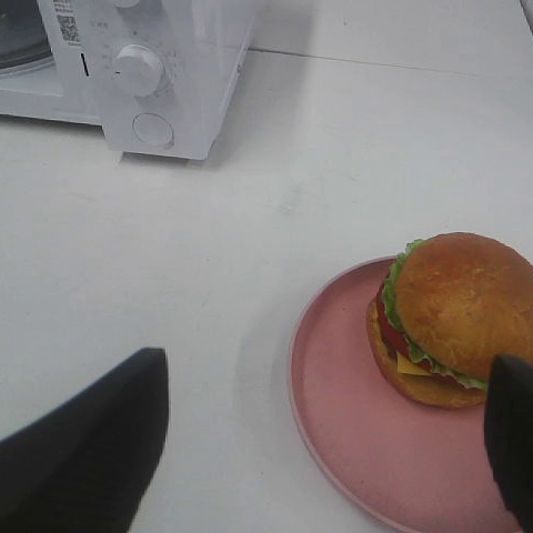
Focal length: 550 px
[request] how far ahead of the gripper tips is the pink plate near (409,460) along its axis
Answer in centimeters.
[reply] Roughly 17.6cm.
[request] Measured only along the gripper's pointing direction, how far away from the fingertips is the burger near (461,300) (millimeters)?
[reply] Roughly 192mm.
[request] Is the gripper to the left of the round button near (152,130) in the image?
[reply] No.
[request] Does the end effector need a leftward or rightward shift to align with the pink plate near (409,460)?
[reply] Right.
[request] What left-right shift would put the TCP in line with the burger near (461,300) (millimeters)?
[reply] Right 79mm.
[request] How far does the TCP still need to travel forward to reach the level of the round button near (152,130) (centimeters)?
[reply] Roughly 40.2cm.
